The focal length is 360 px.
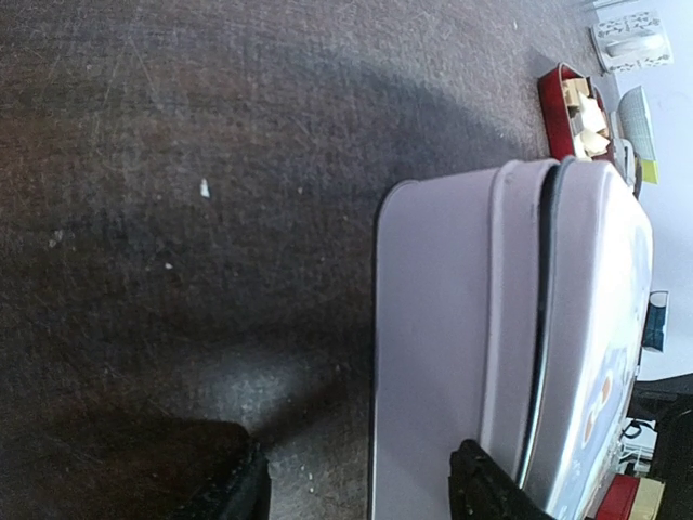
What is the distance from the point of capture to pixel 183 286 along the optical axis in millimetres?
83

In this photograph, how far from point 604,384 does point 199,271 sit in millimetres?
115

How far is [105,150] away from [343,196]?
2.80 inches

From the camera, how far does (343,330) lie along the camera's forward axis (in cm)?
11.5

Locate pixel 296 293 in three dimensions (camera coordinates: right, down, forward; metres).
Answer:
(-0.017, 0.006, 0.103)

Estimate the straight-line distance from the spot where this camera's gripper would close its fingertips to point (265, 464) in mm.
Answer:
28

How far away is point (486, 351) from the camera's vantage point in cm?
8.5

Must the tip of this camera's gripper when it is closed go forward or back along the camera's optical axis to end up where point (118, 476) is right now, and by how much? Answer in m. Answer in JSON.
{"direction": "back", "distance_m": 0.024}

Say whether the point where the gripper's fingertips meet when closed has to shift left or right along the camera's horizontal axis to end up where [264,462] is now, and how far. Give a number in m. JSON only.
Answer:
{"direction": "left", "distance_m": 0.027}

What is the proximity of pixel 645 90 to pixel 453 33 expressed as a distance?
0.69 metres

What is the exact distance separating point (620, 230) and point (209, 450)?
0.416ft

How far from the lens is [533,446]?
76mm

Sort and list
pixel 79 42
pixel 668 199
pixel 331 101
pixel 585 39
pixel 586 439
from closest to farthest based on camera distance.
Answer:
pixel 79 42, pixel 586 439, pixel 331 101, pixel 585 39, pixel 668 199

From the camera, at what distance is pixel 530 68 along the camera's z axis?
0.21 m

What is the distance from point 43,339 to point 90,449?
2.9cm

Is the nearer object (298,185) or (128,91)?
(128,91)

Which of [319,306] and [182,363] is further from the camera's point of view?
[319,306]

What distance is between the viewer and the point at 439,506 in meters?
0.10

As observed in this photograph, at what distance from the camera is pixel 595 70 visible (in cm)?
37.9

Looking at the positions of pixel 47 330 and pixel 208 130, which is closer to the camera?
pixel 47 330

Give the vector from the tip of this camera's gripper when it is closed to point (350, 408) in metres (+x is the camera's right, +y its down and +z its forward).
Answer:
(-0.003, -0.007, 0.024)

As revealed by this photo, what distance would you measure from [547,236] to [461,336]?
0.111ft

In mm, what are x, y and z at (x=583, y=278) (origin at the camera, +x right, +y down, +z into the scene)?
(51, 2, 71)

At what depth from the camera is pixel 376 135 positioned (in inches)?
4.79

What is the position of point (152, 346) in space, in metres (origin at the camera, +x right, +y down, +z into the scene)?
(-0.049, 0.018, 0.078)

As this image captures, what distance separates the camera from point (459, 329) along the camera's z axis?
0.303 ft

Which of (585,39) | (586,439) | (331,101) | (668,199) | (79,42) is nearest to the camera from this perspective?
(79,42)
